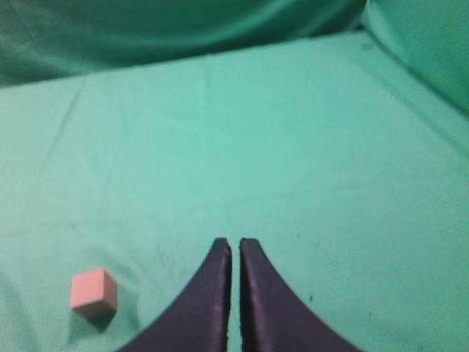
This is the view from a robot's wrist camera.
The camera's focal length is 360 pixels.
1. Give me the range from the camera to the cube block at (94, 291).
Close to 12.5 inches.
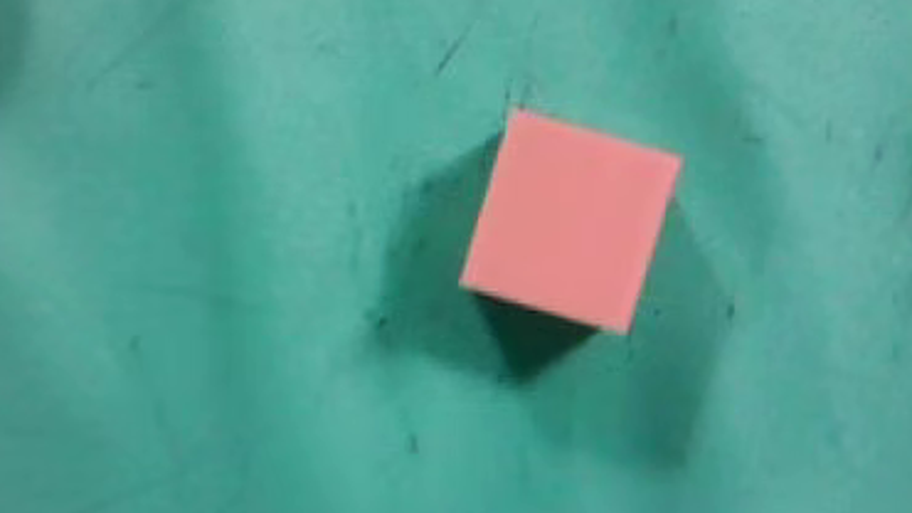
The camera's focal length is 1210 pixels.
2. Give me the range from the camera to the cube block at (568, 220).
Close to 8.3 inches.
